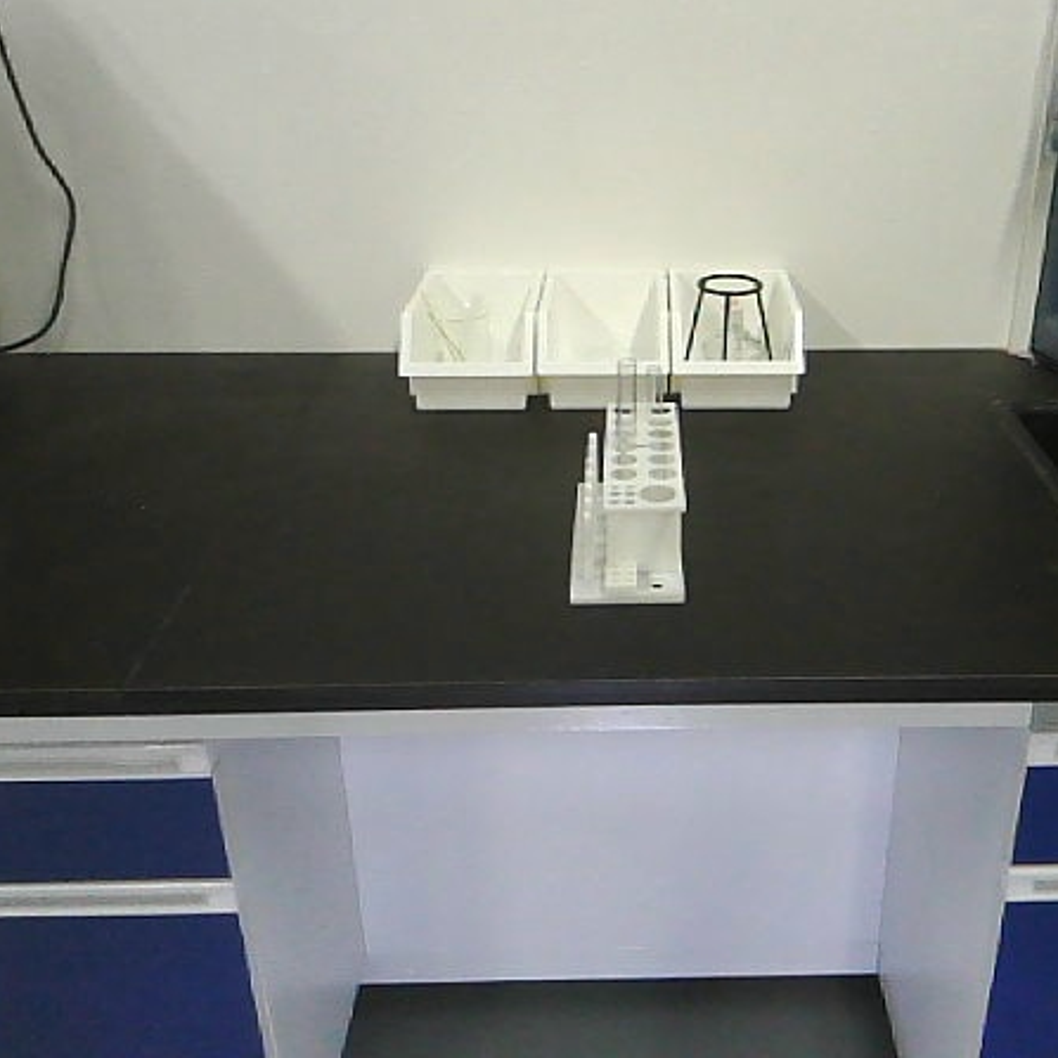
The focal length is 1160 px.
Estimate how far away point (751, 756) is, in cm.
139.3
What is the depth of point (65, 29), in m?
1.406
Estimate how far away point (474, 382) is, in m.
1.349
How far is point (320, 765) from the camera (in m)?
1.282
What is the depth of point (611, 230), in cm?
150.3
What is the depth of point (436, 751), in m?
1.388
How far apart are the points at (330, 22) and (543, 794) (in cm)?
96.8
